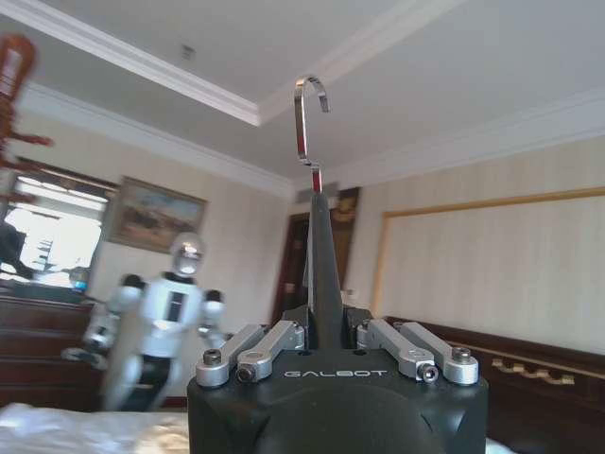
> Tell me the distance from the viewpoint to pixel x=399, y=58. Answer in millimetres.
1942 mm.
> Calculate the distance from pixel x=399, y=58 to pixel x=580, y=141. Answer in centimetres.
105.6 cm.
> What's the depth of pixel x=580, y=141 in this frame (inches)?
77.0 in.
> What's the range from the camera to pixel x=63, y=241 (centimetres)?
305.1 cm.
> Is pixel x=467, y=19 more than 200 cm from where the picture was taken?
Nope.
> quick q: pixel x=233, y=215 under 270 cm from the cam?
Nope.
